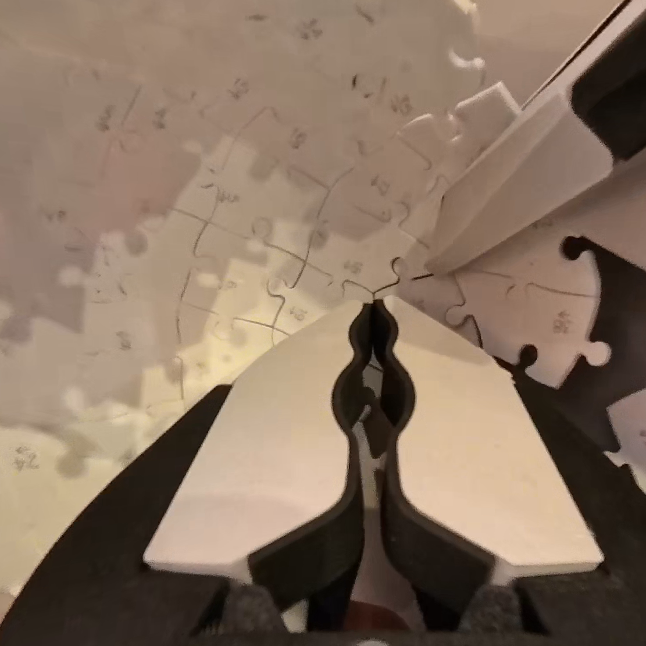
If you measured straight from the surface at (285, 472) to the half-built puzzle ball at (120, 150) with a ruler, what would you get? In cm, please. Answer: The distance is about 7.1 centimeters.
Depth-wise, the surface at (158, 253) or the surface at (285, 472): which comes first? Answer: I'd say the surface at (285, 472).
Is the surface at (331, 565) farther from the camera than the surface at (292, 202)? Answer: no
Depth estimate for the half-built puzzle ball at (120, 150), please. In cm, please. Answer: The depth is 9.9 centimeters.
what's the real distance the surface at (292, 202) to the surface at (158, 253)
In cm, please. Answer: Roughly 3.3 centimeters.
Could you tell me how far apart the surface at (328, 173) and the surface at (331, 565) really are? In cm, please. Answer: It comes to 8.3 centimeters.
